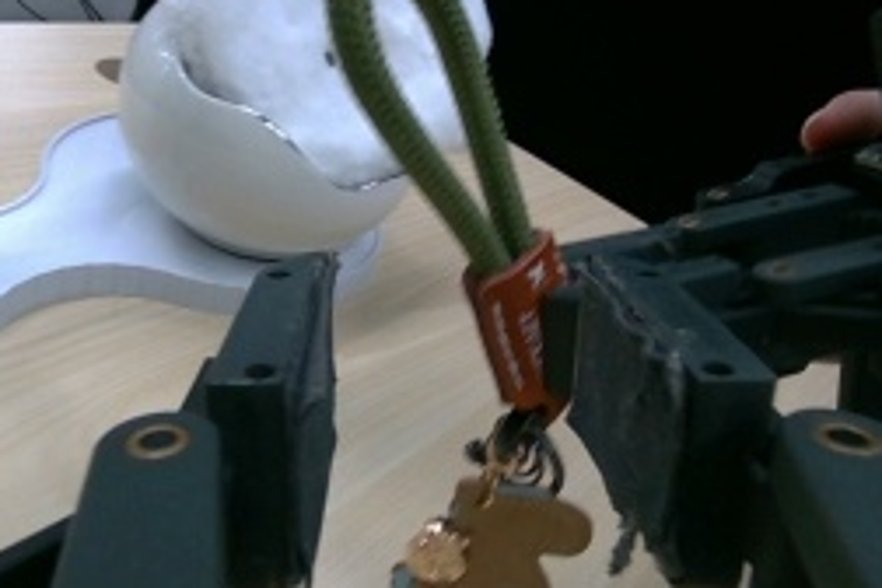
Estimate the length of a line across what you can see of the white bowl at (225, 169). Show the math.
True size ≈ 11.0 cm
Opposite edges: (120, 83), (353, 239)
Apparent size = √((353 - 120)² + (239 - 83)²) = 280 px
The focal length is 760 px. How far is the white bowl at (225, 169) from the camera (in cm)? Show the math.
Distance from the camera = focal length × true size / apparent size = 760 × 11.0 / 280 = 29.9 cm
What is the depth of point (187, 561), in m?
0.057
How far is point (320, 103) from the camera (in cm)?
30.2
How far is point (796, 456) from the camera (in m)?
0.066
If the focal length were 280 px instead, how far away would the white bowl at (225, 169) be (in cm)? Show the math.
Distance from the camera = focal length × true size / apparent size = 280 × 11.0 / 280 = 11.0 cm
